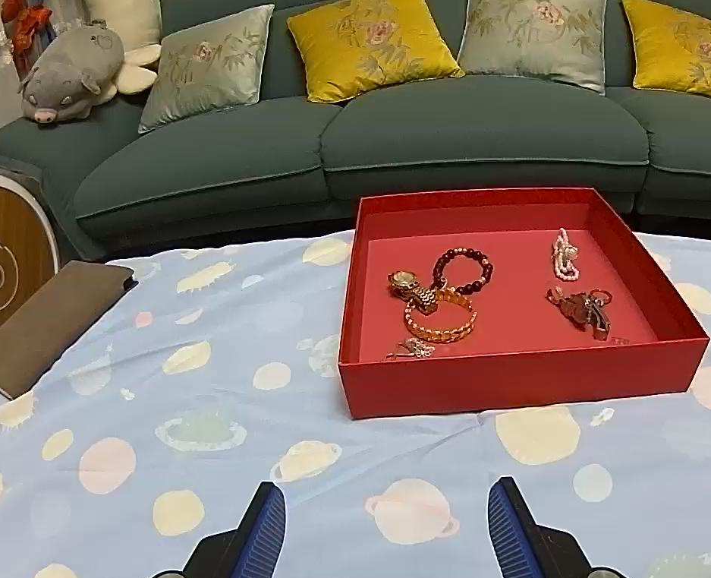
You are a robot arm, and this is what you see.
Estimate the distance from the camera to the brown notebook at pixel <49, 325>. [centimeters] Return JSON.
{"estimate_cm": 44.8}

Give me the depth of point <417, 495>. [centimeters] Return JSON.
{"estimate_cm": 24.2}

Q: distance between the brown notebook at pixel <49, 325> and the shallow red tray at pixel <508, 382>? [centimeters] Return JSON.
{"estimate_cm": 47.3}

From the camera, how far is the gold watch at pixel <413, 287>? [centimeters] Return JSON.
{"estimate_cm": 38.5}

Say the depth of the green sofa at pixel <463, 124>. [centimeters] Return JSON.
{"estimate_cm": 92.4}

Find the real distance, not the image one, between point <615, 510> and the gold watch at pixel <413, 287>. [centimeters] Return JSON.
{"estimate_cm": 23.2}

Range to point <633, 242>? [centimeters] Return JSON.
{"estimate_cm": 34.8}

